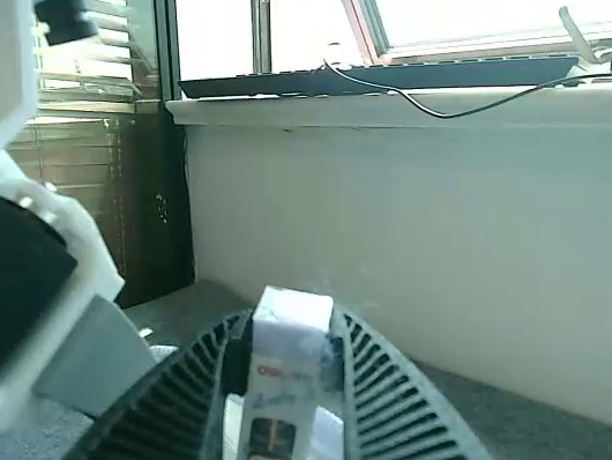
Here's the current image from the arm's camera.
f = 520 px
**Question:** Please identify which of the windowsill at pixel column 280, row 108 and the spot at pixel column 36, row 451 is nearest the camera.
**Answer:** the spot at pixel column 36, row 451

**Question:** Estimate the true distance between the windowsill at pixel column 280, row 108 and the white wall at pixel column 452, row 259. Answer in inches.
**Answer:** about 10 in

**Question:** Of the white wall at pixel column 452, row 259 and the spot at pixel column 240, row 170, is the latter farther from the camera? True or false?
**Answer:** true

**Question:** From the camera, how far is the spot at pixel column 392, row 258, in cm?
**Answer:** about 55 cm

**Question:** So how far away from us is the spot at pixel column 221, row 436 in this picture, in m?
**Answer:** about 0.09 m

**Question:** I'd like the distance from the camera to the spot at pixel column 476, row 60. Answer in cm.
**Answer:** about 42 cm

